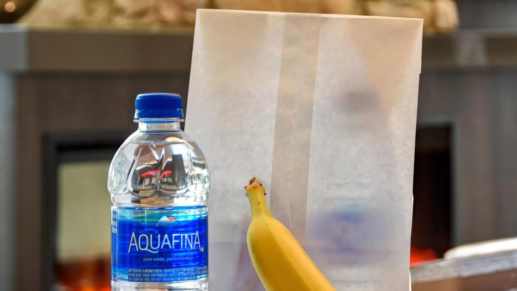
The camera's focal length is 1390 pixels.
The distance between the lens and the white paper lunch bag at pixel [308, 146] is 955 millimetres.
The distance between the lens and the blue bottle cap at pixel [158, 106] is 903 millimetres.
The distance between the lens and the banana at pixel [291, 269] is 903 millimetres.
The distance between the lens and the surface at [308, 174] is 951 millimetres.
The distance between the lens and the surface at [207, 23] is 971 millimetres.
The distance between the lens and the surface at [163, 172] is 1074 millimetres.
